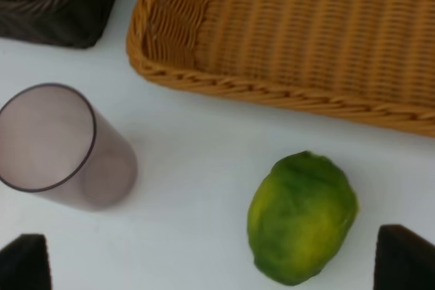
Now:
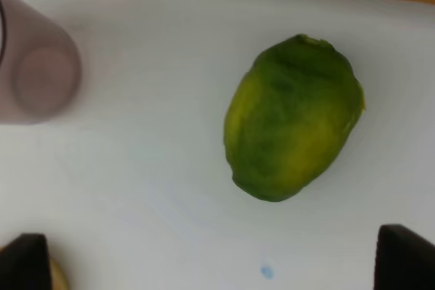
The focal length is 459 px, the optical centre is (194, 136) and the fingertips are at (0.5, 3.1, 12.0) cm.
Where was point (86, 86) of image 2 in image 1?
[139, 185]
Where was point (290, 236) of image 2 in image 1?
out of view
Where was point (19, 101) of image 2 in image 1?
[84, 193]
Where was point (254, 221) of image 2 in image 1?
out of view
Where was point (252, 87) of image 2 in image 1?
[269, 187]
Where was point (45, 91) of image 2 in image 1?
[110, 184]
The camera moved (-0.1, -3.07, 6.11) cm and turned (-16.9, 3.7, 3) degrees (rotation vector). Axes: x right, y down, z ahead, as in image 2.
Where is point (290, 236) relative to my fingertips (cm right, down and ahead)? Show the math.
Same point in image 1: out of view, so can't triangulate
Estimated depth ≈ 23.7 cm
Right of the camera = (x - centre x) × depth / focal length = (290 - 194) × 23.7 / 459 = 5.0 cm
Down from the camera = (y - centre y) × depth / focal length = (236 - 136) × 23.7 / 459 = 5.2 cm
Offset = (right, down, depth) - fingertips = (5.0, 5.2, 23.7) - (0.5, 3.1, 12.0) = (4.5, 2.1, 11.7) cm
Between the fingers? no
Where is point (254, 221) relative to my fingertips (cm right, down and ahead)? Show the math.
Same point in image 1: out of view, so can't triangulate
Estimated depth ≈ 23.9 cm
Right of the camera = (x - centre x) × depth / focal length = (254 - 194) × 23.9 / 459 = 3.1 cm
Down from the camera = (y - centre y) × depth / focal length = (221 - 136) × 23.9 / 459 = 4.4 cm
Offset = (right, down, depth) - fingertips = (3.1, 4.4, 23.9) - (0.5, 3.1, 12.0) = (2.6, 1.3, 11.9) cm
Between the fingers? no
